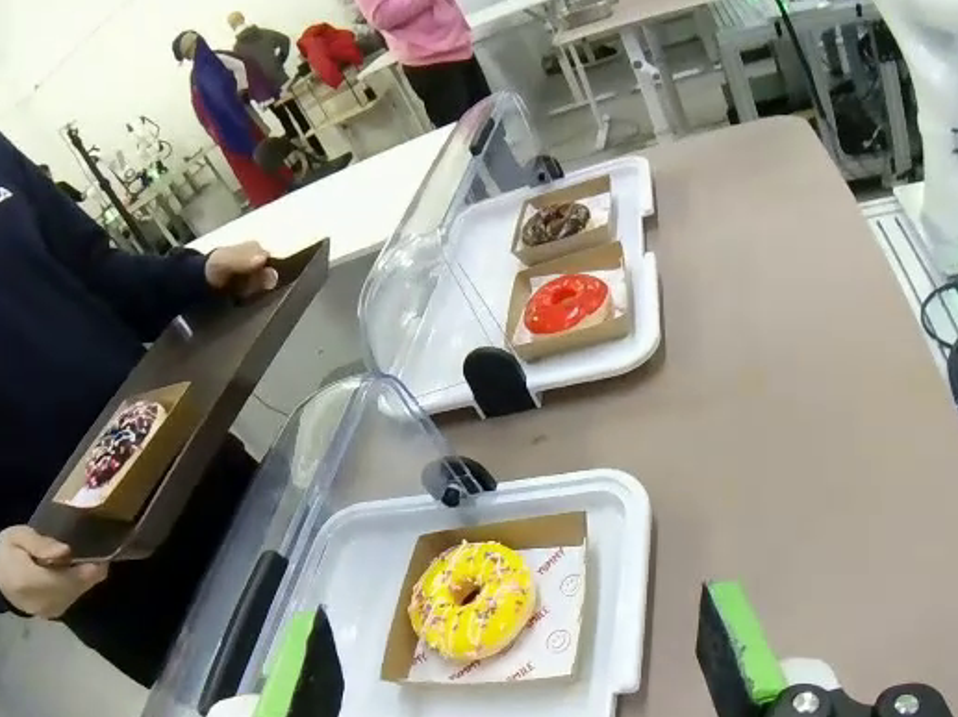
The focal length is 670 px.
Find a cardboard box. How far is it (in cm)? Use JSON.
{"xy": [543, 654], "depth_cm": 43.3}
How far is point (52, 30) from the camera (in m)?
3.214
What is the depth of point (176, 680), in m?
0.315
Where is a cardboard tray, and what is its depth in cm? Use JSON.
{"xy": [186, 351], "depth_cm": 63.7}
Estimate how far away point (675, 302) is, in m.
0.664
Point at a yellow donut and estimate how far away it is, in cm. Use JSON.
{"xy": [473, 599], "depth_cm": 48.6}
